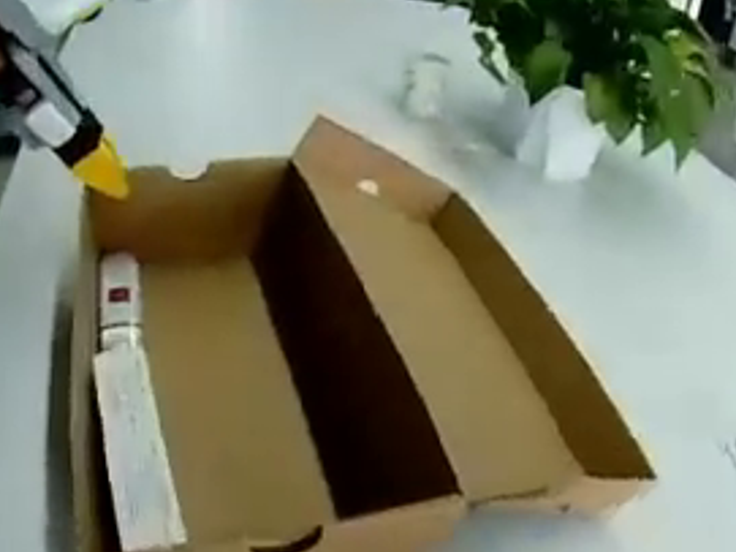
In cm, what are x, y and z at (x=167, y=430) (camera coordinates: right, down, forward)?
(-11.6, 9.0, 31.1)

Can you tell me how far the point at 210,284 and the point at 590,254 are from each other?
394 millimetres

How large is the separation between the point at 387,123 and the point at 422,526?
61.4 centimetres

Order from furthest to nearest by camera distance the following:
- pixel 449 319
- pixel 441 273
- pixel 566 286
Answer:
pixel 566 286, pixel 441 273, pixel 449 319

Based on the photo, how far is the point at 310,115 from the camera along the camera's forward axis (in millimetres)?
732

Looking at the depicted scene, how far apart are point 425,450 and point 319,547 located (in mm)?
70

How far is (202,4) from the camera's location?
1272mm

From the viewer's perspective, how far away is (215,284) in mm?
423

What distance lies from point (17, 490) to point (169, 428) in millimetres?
98

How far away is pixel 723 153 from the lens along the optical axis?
151.83 inches

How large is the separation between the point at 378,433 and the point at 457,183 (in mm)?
413

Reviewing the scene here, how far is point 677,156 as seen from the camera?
0.592 m

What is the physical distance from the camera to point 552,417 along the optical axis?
14.38 inches

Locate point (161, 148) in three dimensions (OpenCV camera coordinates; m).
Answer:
(-0.222, -0.146, 0.598)

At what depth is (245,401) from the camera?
0.341m

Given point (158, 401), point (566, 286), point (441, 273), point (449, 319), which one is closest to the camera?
point (158, 401)

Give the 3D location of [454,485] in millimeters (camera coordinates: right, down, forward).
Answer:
(38, 84, 223)

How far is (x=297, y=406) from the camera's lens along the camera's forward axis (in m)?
0.346

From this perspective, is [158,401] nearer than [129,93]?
Yes

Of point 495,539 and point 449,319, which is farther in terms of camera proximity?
point 449,319

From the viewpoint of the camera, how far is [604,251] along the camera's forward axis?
596 millimetres

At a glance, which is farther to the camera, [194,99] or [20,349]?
[194,99]

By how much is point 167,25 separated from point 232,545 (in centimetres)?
113.3
